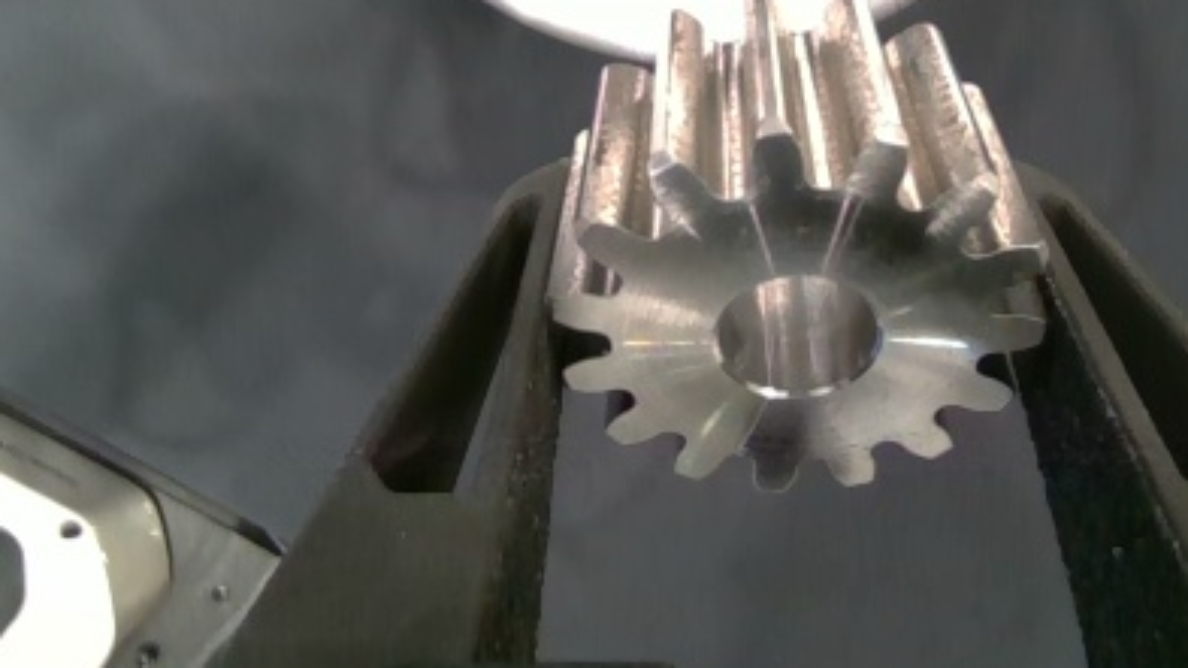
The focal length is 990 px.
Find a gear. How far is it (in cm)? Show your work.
Position in the image: (799, 261)
Edge pixels: (565, 223), (1044, 255)
Size in pixels = √((1044 − 565)² + (255 − 223)²) = 480 px
Real size ≈ 4.5 cm
Depth = focal length × real size ÷ size in pixels = 990 × 4.5 ÷ 480 = 9.3 cm
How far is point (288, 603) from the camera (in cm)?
6.9
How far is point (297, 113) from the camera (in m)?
0.208
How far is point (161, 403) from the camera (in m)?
0.254
